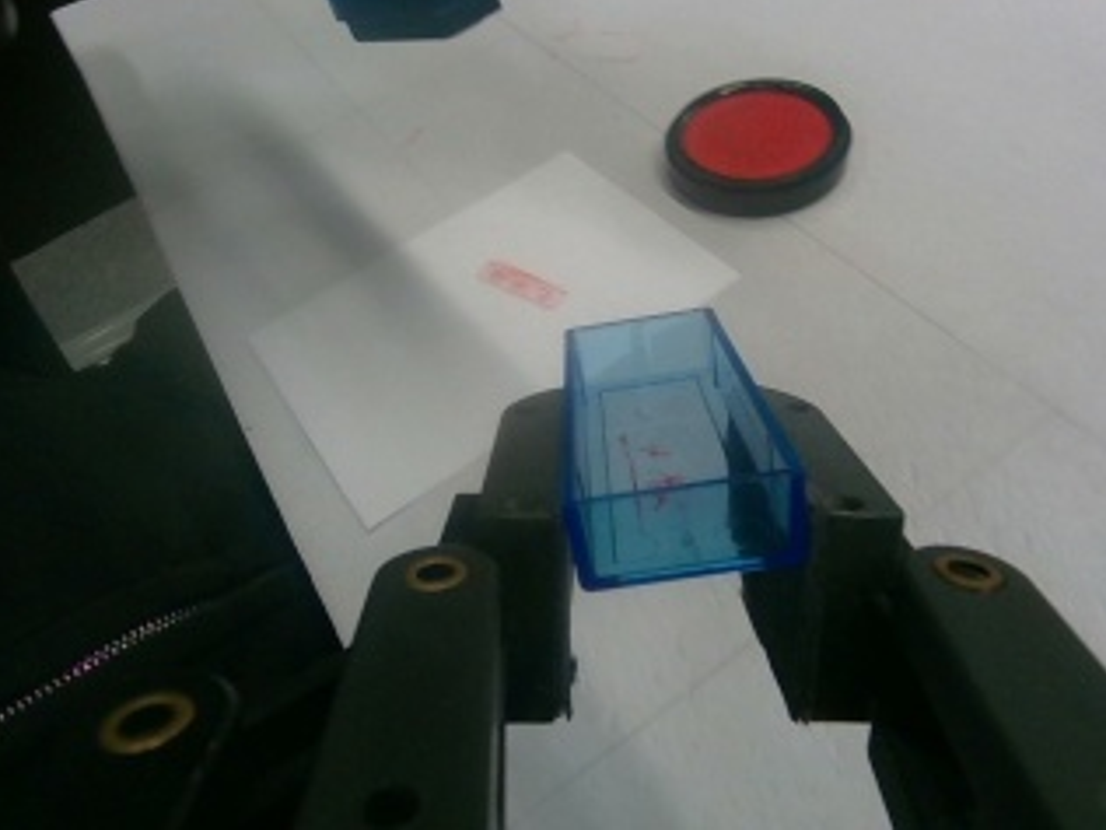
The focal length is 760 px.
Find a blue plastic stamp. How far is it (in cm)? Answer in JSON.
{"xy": [684, 495], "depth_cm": 7.8}
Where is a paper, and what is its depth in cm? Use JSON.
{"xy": [411, 351], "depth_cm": 26.5}
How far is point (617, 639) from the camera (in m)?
0.196
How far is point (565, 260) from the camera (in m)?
0.280
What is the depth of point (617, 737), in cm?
18.2
